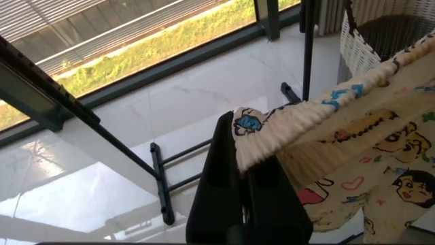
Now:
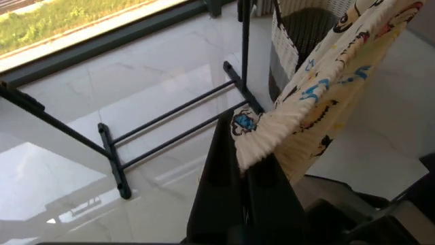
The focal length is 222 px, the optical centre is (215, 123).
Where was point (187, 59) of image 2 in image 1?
[242, 82]
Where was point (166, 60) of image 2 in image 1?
[221, 83]
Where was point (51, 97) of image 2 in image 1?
[115, 118]
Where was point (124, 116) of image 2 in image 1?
[175, 137]
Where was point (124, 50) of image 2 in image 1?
[181, 75]
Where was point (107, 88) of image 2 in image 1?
[163, 110]
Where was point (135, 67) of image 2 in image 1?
[191, 91]
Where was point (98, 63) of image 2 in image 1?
[158, 87]
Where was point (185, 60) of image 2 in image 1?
[240, 83]
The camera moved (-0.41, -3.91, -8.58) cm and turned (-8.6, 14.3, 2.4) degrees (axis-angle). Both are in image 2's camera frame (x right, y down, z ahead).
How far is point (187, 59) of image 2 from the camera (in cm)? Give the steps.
Match in image 1: (242, 82)
Lens distortion: small
Corrected for the turn = (242, 82) rotated by (8.6, -14.3, -2.4) degrees = (184, 46)
Parallax in y = 46 - 59 = -13 px
Pixels from centre = 46 - 123 = -77 px
Depth = (focal length * move down - pixels from centre * move ahead) / parallax = (222 * (-3.91) - (-77) * (-8.58)) / (-13) = (-868.02 - 660.66) / (-13) = -1528.68 / (-13) = 117.6 cm
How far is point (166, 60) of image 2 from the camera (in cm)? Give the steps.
Match in image 1: (221, 83)
Lens distortion: small
Corrected for the turn = (221, 83) rotated by (8.6, -14.3, -2.4) degrees = (161, 47)
Parallax in y = 47 - 60 = -13 px
Pixels from centre = 47 - 123 = -76 px
Depth = (focal length * move down - pixels from centre * move ahead) / parallax = (222 * (-3.91) - (-76) * (-8.58)) / (-13) = (-868.02 - 652.08) / (-13) = -1520.1 / (-13) = 116.9 cm
